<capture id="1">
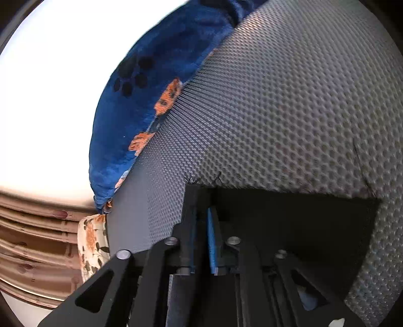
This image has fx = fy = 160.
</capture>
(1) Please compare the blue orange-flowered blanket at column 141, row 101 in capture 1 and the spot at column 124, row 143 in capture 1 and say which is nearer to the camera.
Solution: the blue orange-flowered blanket at column 141, row 101 in capture 1
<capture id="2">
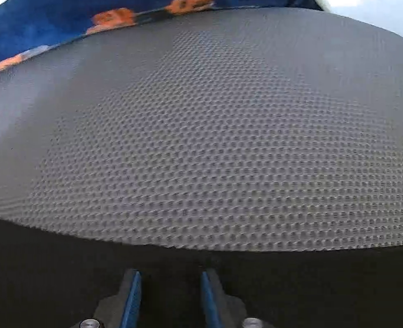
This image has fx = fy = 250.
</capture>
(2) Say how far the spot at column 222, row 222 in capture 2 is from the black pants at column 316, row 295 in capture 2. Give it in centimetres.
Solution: 7.0 centimetres
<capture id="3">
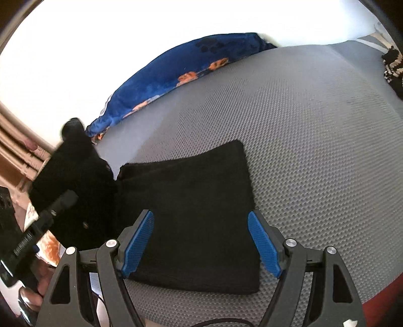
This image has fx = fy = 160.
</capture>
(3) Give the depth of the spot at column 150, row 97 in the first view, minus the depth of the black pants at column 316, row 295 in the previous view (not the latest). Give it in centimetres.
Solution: 6.2 centimetres
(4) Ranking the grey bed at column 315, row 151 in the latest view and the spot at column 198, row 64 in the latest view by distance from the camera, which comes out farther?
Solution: the spot at column 198, row 64 in the latest view
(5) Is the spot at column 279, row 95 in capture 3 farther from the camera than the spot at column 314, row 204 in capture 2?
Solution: yes
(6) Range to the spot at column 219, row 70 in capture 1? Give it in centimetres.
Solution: 13.7 centimetres
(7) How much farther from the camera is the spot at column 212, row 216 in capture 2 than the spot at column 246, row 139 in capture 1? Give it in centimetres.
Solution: 4.0 centimetres
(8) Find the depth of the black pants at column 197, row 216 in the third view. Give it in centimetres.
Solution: 20.4 centimetres
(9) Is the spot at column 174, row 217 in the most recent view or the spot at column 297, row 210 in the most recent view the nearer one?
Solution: the spot at column 297, row 210 in the most recent view
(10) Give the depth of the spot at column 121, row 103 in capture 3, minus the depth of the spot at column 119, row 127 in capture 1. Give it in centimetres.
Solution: 23.0 centimetres
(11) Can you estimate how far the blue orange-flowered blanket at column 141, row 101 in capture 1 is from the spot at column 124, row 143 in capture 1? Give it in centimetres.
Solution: 9.2 centimetres
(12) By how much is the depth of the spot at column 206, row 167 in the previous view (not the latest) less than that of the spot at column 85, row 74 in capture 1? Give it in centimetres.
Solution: 6.5 centimetres
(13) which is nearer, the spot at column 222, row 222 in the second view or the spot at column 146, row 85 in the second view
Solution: the spot at column 222, row 222 in the second view
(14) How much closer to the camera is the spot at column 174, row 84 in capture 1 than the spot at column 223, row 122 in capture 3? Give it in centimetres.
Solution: 10.2 centimetres
